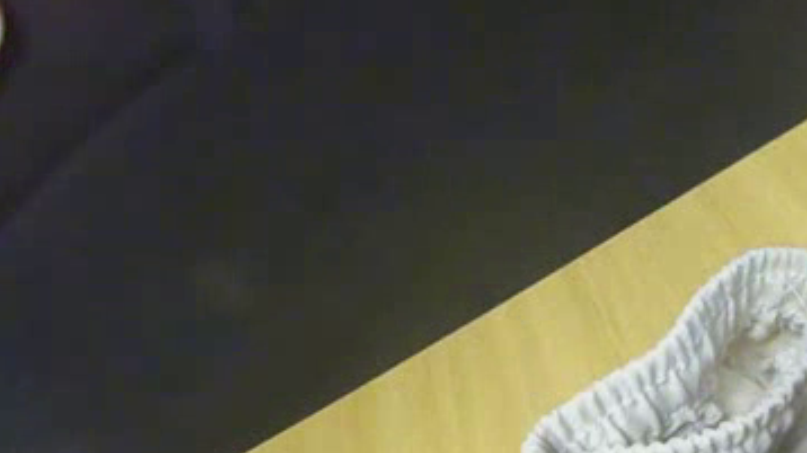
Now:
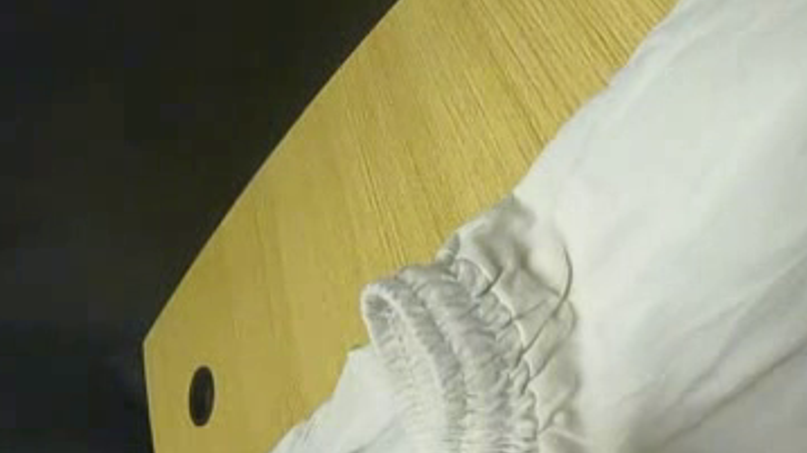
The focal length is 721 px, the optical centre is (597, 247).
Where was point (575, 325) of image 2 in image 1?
out of view
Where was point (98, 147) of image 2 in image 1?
[107, 407]
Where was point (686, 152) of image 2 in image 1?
out of view
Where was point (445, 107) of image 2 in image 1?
out of view
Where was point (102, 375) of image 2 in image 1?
out of view
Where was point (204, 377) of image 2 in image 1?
out of view
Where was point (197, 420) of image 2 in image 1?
out of view
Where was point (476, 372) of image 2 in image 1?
out of view
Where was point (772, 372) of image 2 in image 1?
out of view
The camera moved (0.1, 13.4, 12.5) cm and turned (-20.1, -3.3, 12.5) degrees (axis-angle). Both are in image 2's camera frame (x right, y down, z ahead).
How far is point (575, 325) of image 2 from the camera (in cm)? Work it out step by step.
Same point in image 1: out of view, so can't triangulate
Estimated depth ≈ 28.3 cm
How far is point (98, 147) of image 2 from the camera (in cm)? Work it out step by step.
Same point in image 1: (107, 407)
Lens distortion: too large to triangulate
Estimated depth ≈ 42.5 cm
